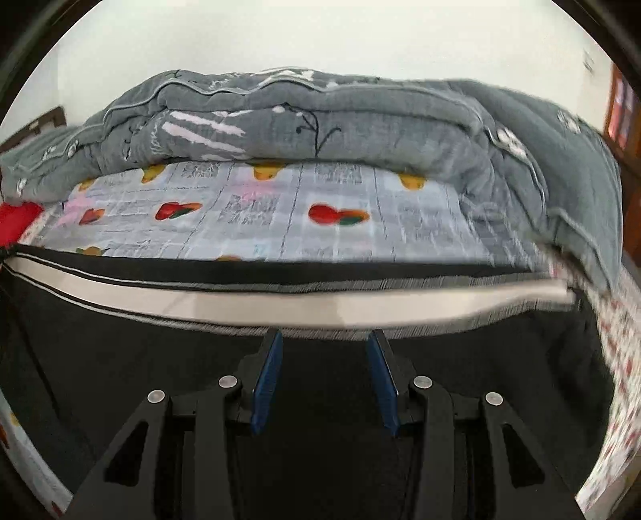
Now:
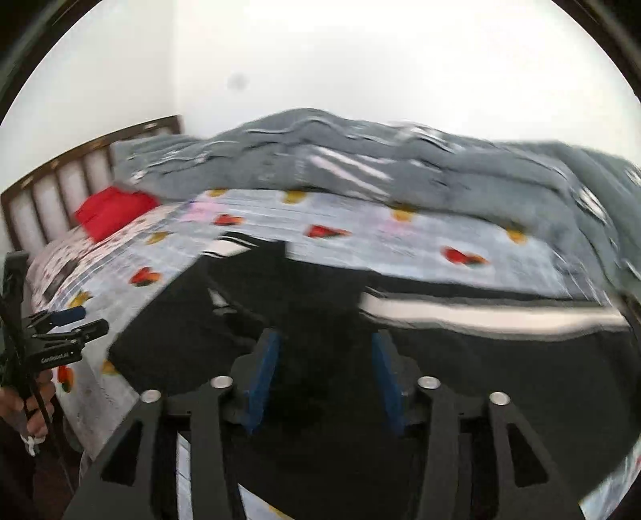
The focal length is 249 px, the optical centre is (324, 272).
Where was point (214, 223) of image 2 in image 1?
[80, 222]
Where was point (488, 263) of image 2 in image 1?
[371, 217]
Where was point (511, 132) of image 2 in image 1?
[413, 70]
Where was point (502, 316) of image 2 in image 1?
[376, 299]
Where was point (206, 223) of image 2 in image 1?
[74, 224]
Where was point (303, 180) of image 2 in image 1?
[159, 152]
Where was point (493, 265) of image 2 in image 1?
[377, 221]
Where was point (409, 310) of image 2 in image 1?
[242, 305]
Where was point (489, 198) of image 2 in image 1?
[372, 140]
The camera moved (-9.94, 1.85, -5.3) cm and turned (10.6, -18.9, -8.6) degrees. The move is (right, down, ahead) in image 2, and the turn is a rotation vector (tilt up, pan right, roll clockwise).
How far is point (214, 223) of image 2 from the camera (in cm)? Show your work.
Match in image 1: (80, 222)
Lens distortion: too large to triangulate
Depth by eye: about 51.6 cm
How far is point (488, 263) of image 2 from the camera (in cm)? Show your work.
Match in image 1: (371, 217)
Lens distortion: too large to triangulate
Depth by eye: about 34.6 cm
